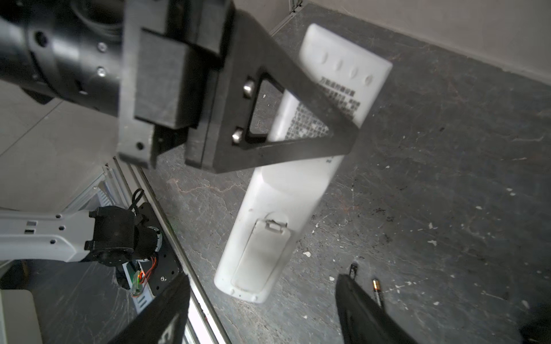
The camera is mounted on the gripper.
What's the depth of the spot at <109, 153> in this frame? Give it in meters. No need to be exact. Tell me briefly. The spot at <109, 153> has a depth from the camera of 0.59 m.
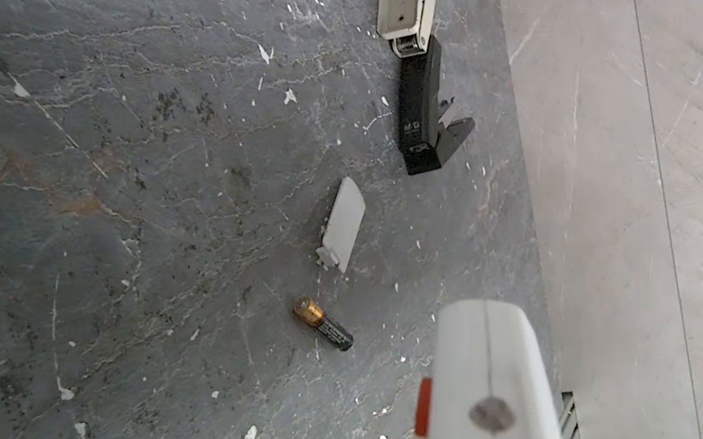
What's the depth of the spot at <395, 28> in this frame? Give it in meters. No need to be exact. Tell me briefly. The spot at <395, 28> has a depth from the camera of 0.42 m.
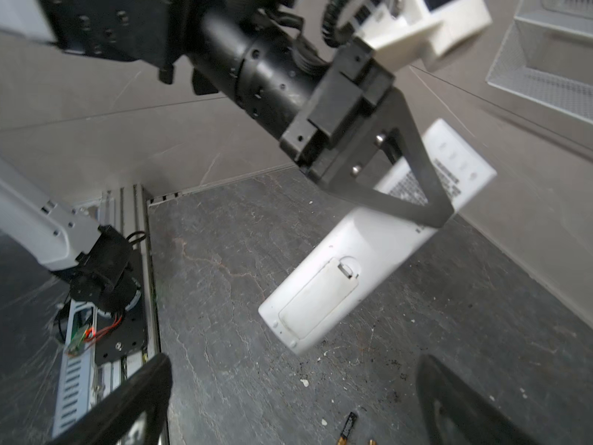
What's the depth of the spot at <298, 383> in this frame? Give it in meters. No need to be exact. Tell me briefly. The spot at <298, 383> has a depth from the camera of 0.38 m.
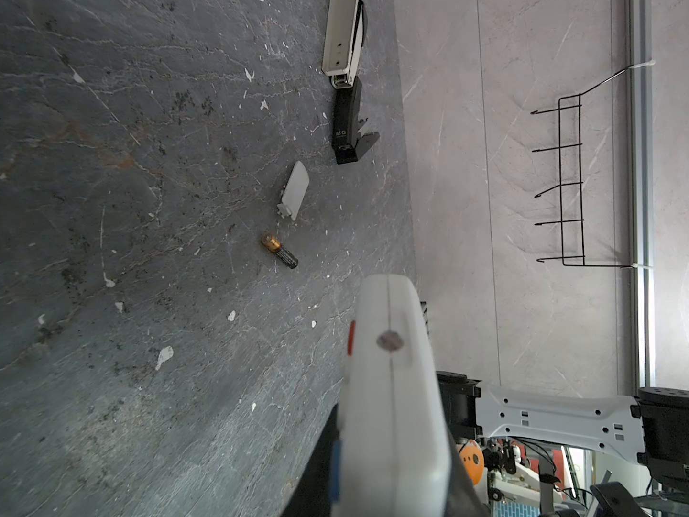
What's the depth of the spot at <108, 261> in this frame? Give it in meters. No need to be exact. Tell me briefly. The spot at <108, 261> has a depth from the camera of 0.18 m.
